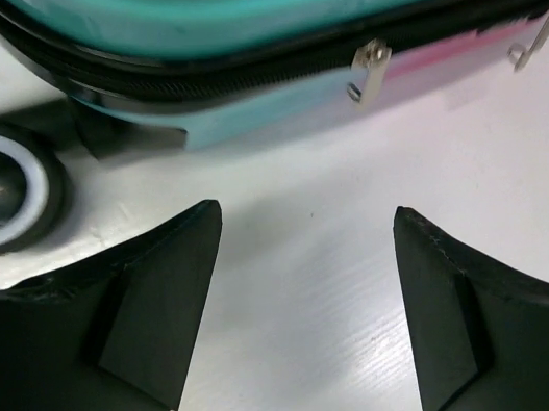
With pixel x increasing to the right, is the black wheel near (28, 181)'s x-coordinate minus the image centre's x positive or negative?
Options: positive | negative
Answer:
negative
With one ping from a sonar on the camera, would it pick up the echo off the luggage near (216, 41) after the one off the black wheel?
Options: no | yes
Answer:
no
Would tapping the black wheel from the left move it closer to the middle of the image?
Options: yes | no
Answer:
yes
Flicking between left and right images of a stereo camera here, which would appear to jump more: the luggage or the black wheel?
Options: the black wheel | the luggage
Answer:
the luggage
